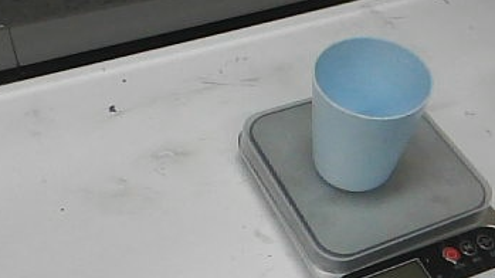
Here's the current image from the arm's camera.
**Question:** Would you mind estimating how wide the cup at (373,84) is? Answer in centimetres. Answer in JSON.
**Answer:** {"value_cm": 6.7}

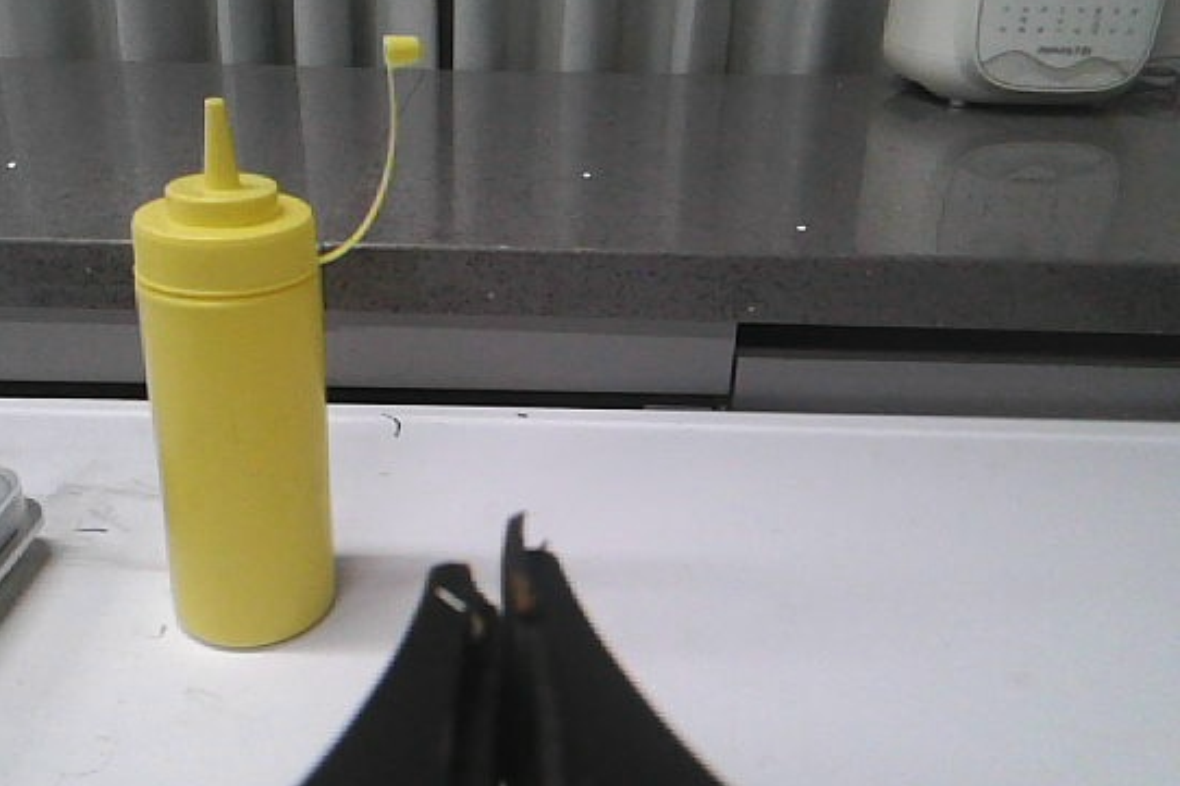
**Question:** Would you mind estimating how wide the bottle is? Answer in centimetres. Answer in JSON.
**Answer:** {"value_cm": 6.0}

